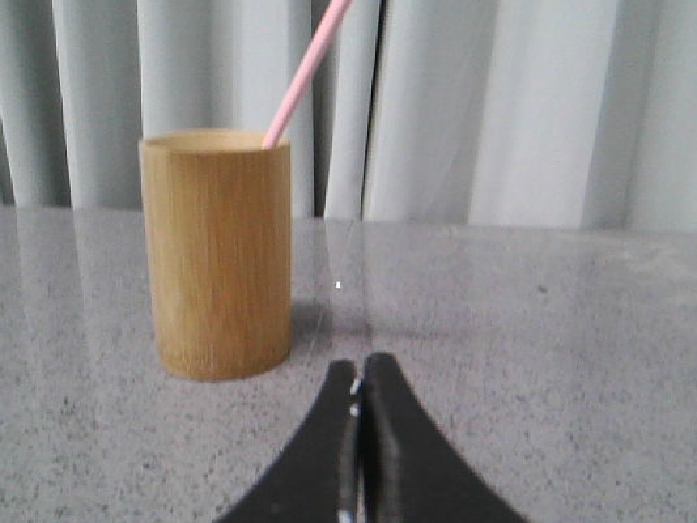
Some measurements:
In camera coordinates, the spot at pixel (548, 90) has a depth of 658mm.
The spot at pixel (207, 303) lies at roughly 351mm from the camera.
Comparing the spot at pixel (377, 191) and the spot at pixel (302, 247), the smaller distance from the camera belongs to the spot at pixel (302, 247).
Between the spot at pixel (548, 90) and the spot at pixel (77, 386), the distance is 524mm.
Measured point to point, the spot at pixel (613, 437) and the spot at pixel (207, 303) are 217mm apart.
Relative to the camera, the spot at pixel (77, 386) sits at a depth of 359mm.
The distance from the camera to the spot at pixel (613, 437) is 318mm.
